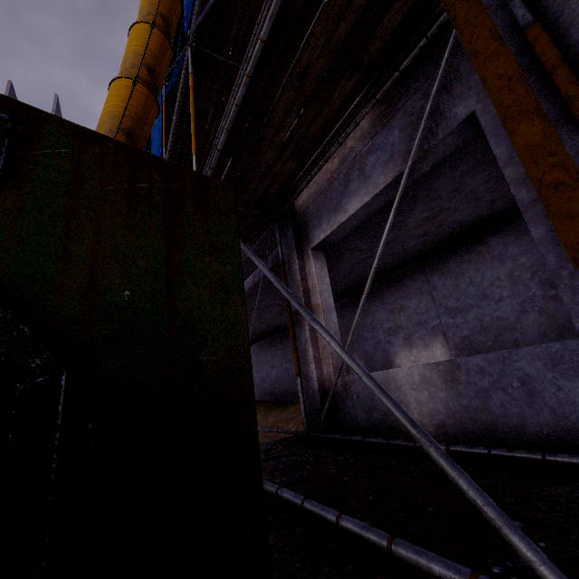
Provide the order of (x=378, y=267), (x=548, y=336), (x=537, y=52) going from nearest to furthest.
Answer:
(x=537, y=52), (x=548, y=336), (x=378, y=267)

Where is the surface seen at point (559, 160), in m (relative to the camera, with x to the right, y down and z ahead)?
(0.73, -0.35, 0.78)

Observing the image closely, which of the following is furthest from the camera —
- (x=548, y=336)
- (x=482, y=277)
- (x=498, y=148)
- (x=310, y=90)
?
(x=482, y=277)

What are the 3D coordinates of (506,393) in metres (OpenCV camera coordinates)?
(1.84, 0.89, 2.45)

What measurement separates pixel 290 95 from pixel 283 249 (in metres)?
2.70

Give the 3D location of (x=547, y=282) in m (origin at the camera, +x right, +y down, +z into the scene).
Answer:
(4.81, -0.13, 5.39)

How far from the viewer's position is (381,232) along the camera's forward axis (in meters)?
5.94

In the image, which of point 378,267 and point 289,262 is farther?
point 378,267

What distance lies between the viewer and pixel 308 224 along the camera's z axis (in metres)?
5.22

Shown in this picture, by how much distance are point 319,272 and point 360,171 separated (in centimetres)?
173

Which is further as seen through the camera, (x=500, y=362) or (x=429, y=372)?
(x=429, y=372)

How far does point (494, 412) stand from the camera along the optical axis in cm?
252

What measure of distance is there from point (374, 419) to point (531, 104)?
11.9 feet

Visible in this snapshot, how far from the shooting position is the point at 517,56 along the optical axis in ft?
7.72

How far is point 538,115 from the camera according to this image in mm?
830

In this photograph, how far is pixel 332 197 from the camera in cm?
464

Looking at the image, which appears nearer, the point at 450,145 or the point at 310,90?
the point at 450,145

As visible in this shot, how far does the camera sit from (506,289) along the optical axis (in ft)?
19.6

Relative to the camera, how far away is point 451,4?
1055 millimetres

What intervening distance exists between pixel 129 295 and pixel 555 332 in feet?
22.8

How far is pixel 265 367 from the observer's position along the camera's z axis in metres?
15.6

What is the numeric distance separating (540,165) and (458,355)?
7038mm

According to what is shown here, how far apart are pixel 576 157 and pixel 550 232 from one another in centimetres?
53
